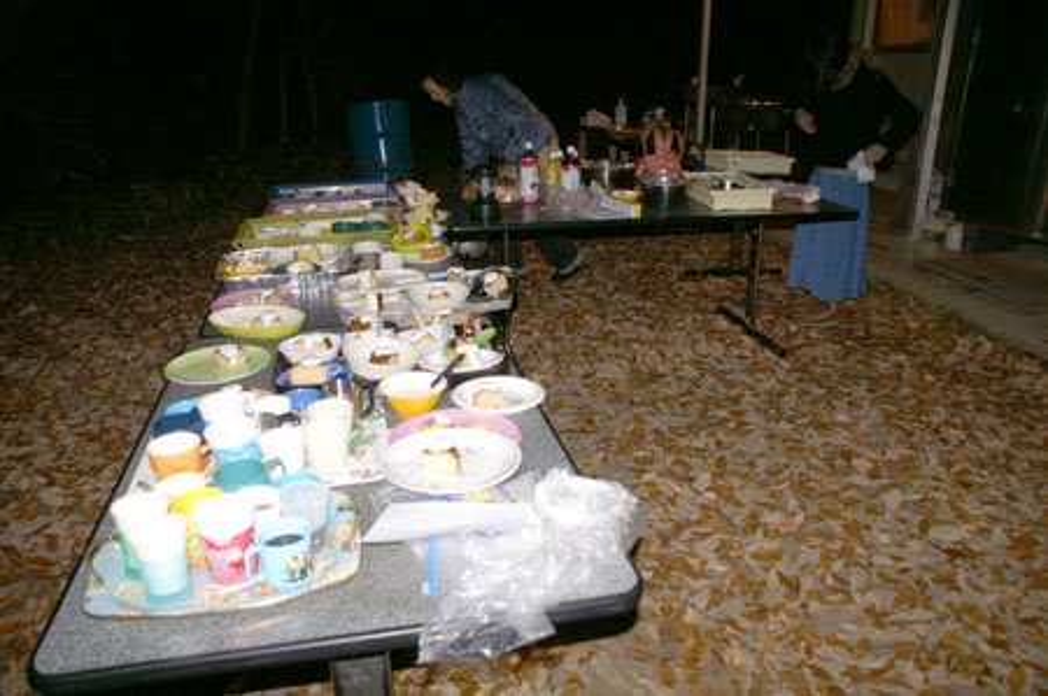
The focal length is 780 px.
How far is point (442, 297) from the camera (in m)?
2.225
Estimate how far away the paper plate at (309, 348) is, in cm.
183.1
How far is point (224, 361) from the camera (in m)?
1.787
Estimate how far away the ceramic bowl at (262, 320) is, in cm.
205.5
